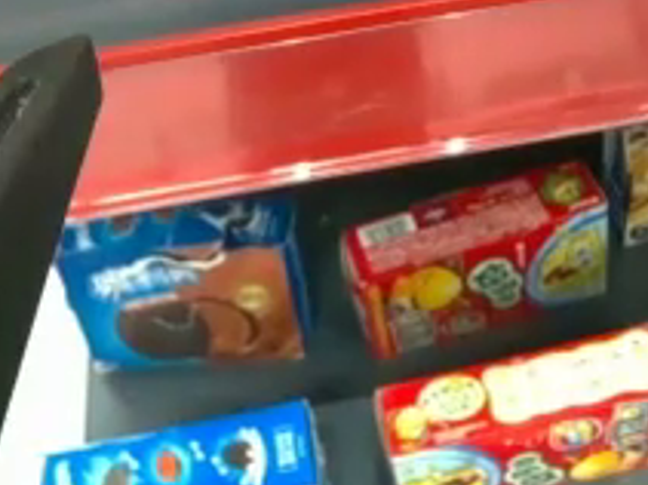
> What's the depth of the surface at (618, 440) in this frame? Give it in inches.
19.5 inches
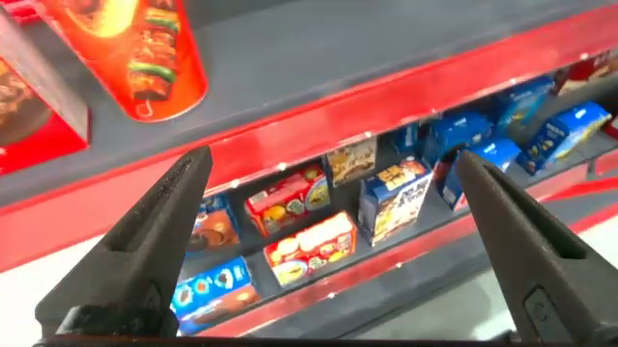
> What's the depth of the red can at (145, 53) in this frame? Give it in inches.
6.9 inches
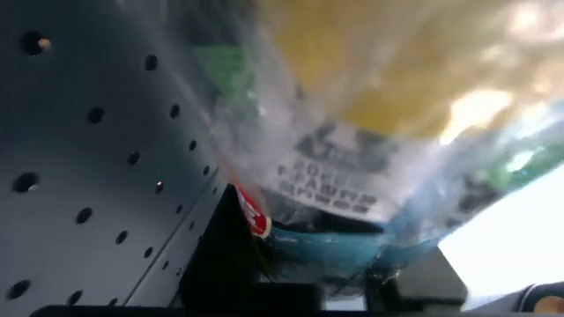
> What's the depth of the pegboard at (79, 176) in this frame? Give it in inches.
3.2 inches
